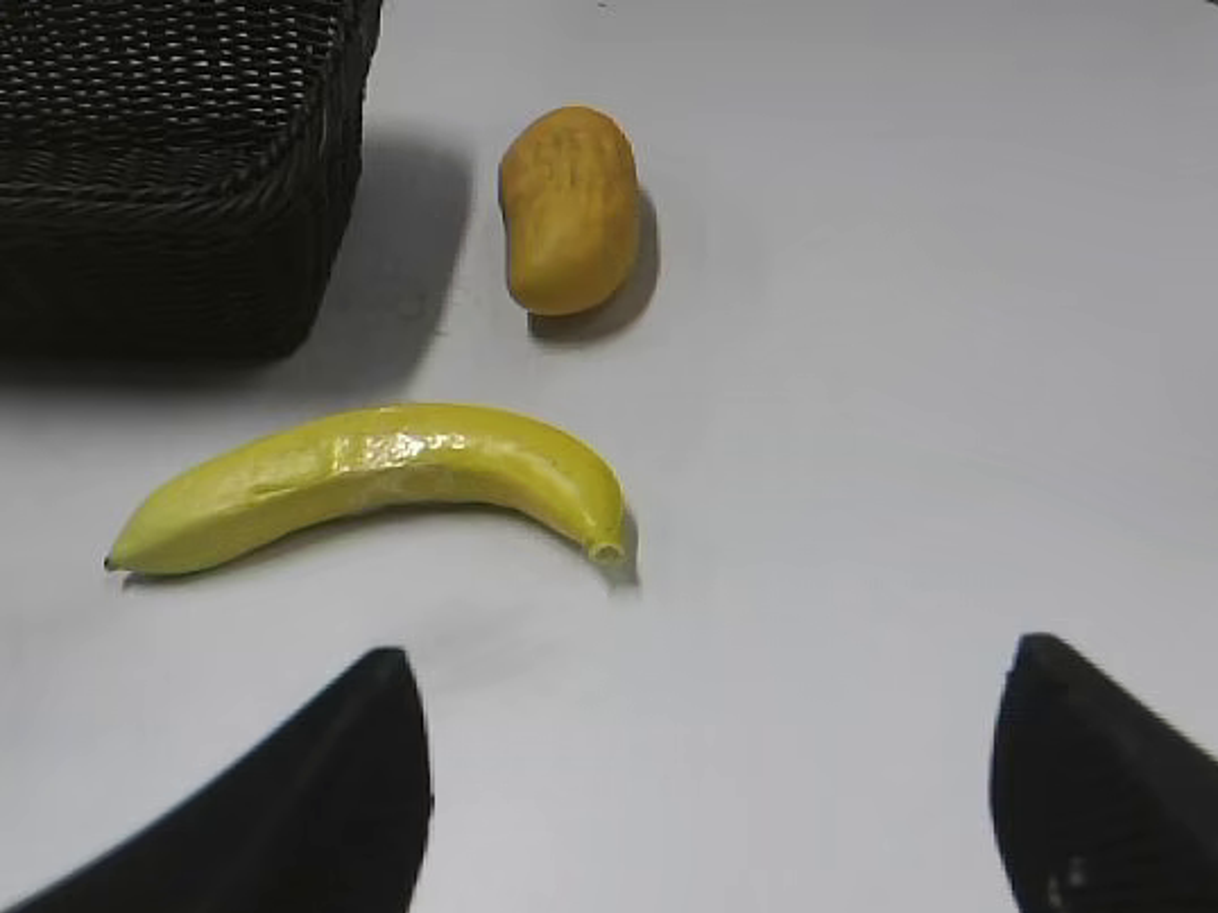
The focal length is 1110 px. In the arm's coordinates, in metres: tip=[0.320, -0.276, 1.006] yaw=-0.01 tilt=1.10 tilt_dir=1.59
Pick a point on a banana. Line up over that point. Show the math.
Banana: pixel (374, 501)
Going straight down, the gripper lands: below the picture
Error right in the picture ≈ -0.134 m
Error up in the picture ≈ 0.207 m
Picture right, in the arm's axes = (cos(yaw), sin(yaw)) = (cos(-0.01), sin(-0.01)) = (1.000, -0.010)
Picture up, in the arm's axes = (-sin(yaw), cos(yaw)) = (0.010, 1.000)
Move = error right * picture right + error up * picture up = -0.134 * (1.000, -0.010) + 0.207 * (0.010, 1.000) = (-0.132, 0.208) m
New position = tip + move = (0.320, -0.276) + (-0.132, 0.208) = (0.188, -0.068) m
Distance to move = sqrt((-0.132)^2 + 0.208^2) = 0.246 m
Lined up before moving (within 0.02 m)? 0.246 >= 0.02, so no
